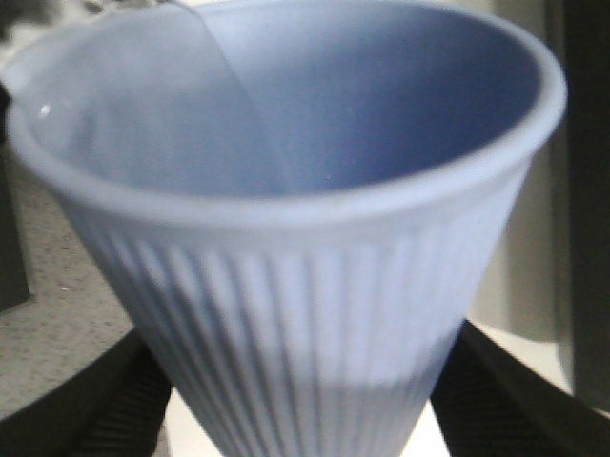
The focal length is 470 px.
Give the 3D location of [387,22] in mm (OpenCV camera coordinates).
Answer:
(17, -43, 103)

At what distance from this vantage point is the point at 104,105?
0.301 ft

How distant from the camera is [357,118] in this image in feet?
0.383

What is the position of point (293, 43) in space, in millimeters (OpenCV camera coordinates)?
(-4, -42, 112)

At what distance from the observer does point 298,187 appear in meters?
0.131

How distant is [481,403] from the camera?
0.090m

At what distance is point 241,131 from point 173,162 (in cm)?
2.0

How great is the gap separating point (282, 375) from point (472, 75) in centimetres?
6.4

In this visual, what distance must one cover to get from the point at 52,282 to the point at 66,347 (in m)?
0.047

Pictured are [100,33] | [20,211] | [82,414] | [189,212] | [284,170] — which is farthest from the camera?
[20,211]

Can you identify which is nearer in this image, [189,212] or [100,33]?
[189,212]

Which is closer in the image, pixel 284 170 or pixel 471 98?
pixel 471 98

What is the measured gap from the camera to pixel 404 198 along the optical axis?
4.9 centimetres

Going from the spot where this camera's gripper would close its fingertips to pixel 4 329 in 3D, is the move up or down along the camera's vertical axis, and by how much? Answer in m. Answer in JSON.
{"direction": "down", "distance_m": 0.035}

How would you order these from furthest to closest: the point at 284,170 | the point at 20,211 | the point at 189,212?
1. the point at 20,211
2. the point at 284,170
3. the point at 189,212

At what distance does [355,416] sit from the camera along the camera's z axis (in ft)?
0.271

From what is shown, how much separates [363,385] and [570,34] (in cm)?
22.8

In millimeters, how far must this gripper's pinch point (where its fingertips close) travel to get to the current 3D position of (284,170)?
47

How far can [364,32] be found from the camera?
4.17 inches

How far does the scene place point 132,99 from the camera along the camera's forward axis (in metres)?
0.098

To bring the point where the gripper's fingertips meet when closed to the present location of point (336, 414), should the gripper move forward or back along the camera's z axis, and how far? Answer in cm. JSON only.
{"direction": "back", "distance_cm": 3.7}

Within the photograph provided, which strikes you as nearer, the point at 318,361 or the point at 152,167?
the point at 318,361

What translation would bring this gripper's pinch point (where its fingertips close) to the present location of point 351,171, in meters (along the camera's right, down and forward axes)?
(0.011, -0.044, 0.007)

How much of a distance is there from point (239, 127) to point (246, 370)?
0.068 meters

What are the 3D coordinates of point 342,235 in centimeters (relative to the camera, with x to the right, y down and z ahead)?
(0.4, 0.2, 4.9)

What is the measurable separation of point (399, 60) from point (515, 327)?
0.924ft

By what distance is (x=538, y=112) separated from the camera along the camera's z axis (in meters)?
0.061
